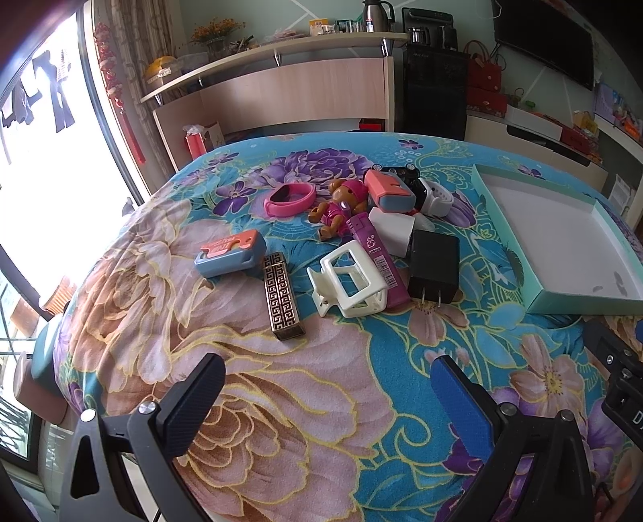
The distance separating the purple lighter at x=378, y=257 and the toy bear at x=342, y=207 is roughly 7.0 cm.
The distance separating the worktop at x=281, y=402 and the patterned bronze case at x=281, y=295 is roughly 7.8 cm.
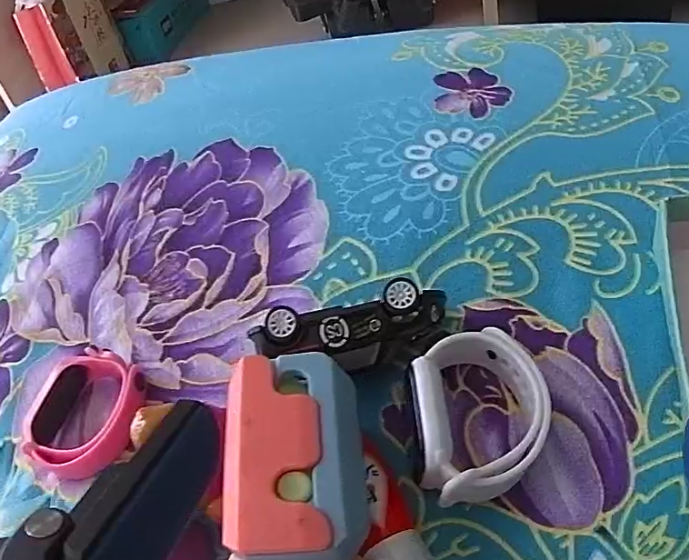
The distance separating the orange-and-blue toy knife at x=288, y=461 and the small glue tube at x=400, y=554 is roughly 4.4 cm.
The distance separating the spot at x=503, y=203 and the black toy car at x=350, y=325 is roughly 9.8 cm.
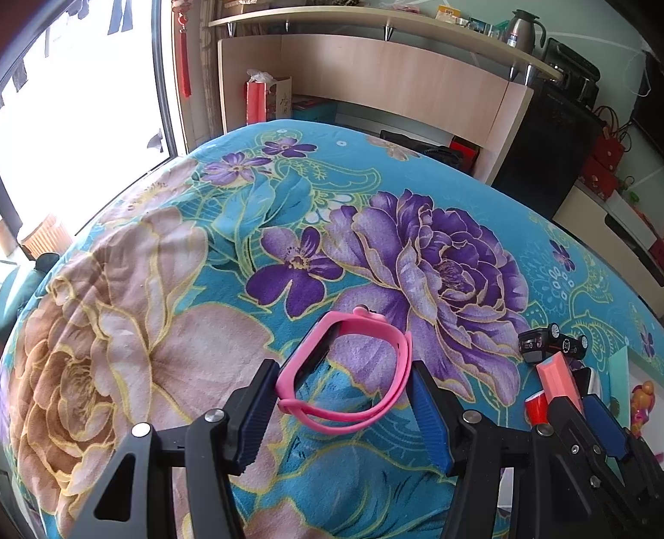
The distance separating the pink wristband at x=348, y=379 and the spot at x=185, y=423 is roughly 9.6 cm.
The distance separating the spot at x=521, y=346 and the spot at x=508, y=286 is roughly 6.2 cm.
